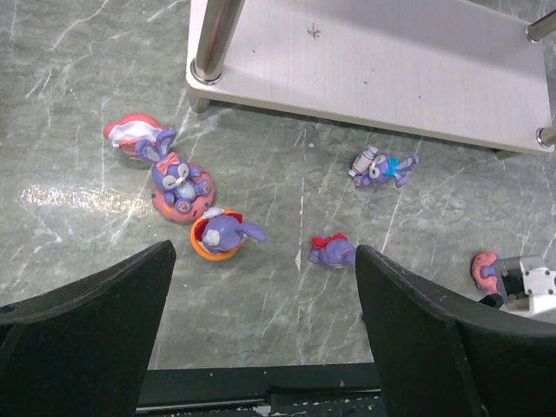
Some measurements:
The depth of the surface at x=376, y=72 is 38.6 cm.
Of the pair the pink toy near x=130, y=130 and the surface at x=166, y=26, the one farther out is the surface at x=166, y=26.
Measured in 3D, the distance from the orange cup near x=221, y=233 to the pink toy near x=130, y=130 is 12.1 cm.
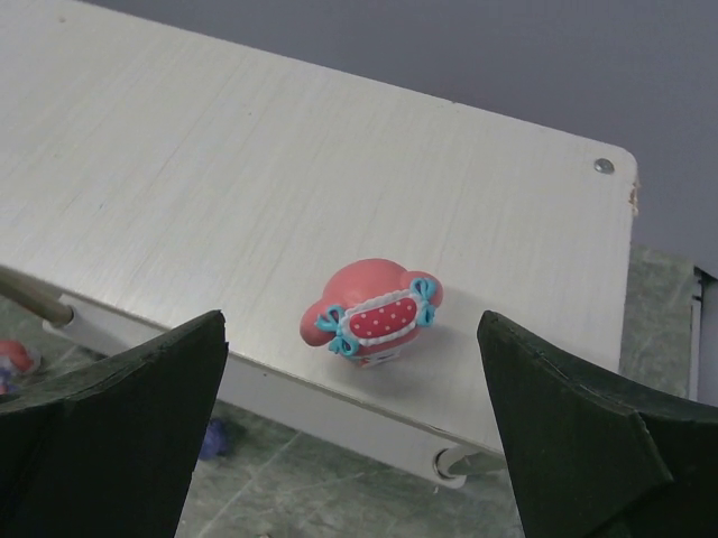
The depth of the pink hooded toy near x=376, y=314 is 16.1 cm.
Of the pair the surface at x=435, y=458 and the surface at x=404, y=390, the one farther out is the surface at x=435, y=458.
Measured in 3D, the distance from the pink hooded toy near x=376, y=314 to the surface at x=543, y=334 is 10.0 cm.
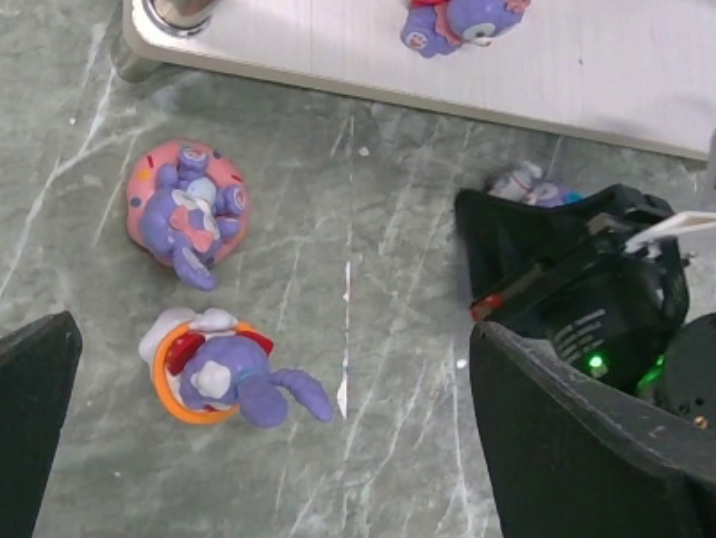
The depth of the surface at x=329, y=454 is 38.2 cm.
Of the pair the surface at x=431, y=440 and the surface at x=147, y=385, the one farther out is the surface at x=431, y=440.
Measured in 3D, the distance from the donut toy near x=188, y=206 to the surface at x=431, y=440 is 21.3 cm.
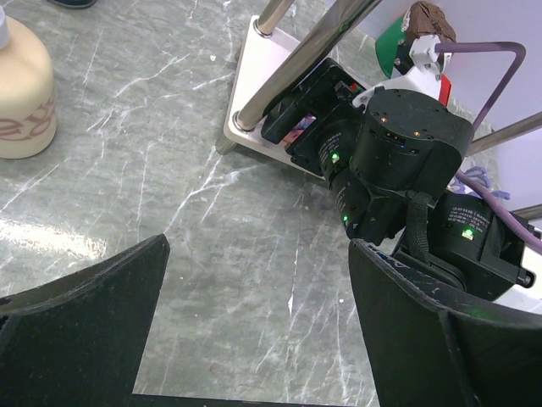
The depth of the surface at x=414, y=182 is 23.1 cm.
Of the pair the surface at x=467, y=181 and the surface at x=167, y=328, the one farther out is the surface at x=167, y=328.
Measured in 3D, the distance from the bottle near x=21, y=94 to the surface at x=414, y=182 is 29.0 cm.
